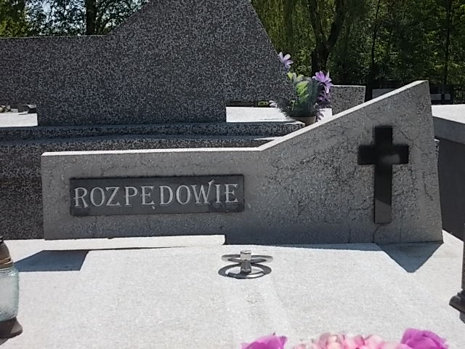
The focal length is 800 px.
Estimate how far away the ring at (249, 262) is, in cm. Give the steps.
Endpoints: (222, 260), (270, 267)
Actual size ≈ 11.9 cm
Size in the image = √((270 - 222)² + (267 - 260)²) = 49 px
Depth = focal length × actual size / size in the image = 800 × 11.9 / 49 = 194.3 cm
